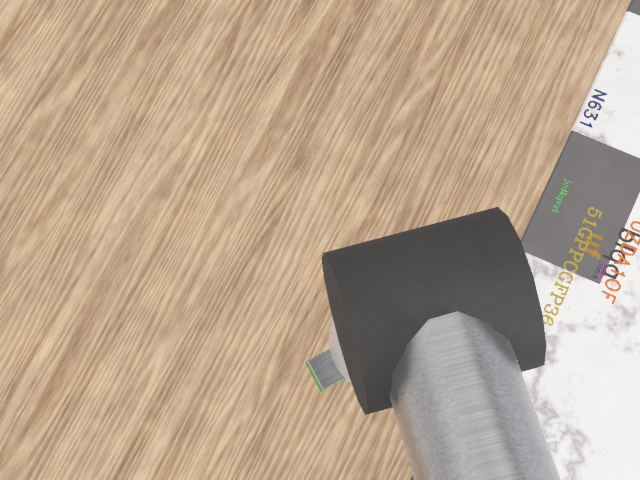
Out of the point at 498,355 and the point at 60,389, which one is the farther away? The point at 60,389.
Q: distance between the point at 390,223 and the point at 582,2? 0.48 m.
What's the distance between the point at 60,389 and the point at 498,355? 1.56 m.
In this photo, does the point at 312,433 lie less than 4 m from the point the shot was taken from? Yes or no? Yes.
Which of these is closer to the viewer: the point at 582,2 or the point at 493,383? The point at 493,383.
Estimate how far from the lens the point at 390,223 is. 2.25 m.
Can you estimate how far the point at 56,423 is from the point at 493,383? 1.56 m.
